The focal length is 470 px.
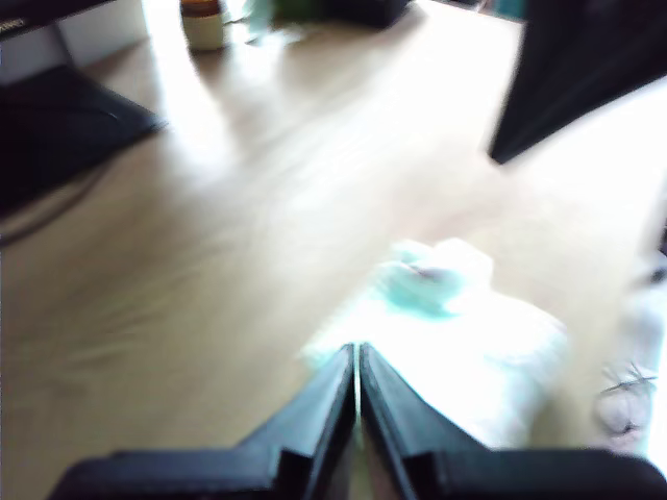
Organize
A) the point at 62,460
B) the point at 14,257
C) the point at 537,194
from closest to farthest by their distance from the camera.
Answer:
the point at 62,460 → the point at 14,257 → the point at 537,194

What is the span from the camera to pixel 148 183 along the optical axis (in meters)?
0.412

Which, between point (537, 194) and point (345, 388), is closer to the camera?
point (345, 388)

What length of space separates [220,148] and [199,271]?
15.2 centimetres

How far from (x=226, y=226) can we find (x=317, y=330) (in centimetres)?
12.4

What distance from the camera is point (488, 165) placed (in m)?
0.441

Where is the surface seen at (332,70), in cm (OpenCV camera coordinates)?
(-0.9, -21.8, 55.5)

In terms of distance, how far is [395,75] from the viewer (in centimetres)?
55.1

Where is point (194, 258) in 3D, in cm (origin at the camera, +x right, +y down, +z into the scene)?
(-11.0, 0.2, 35.5)

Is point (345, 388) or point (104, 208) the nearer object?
point (345, 388)

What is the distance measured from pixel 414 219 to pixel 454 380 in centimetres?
15.3

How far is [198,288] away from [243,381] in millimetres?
83

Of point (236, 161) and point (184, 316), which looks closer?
point (184, 316)

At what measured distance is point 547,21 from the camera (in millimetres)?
170

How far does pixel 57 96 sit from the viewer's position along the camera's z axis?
1.589 feet

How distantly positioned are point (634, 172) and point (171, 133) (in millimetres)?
440

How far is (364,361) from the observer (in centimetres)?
11.8

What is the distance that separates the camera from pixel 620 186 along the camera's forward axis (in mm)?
426

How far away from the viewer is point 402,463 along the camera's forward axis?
7.5 cm

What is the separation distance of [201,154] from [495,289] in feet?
0.942

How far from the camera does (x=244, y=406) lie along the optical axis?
0.280m

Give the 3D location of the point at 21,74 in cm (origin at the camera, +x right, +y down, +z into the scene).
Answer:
(-33.3, -18.9, 49.1)

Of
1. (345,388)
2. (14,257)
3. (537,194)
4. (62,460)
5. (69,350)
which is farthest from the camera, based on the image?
(537,194)
